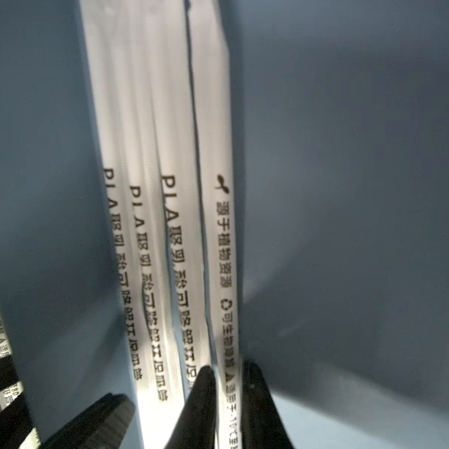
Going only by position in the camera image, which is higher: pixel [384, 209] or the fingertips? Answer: Pixel [384, 209].
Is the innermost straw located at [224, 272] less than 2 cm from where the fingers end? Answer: No.
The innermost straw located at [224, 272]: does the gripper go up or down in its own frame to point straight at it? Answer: Up.
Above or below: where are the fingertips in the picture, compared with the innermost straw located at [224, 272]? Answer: Below.
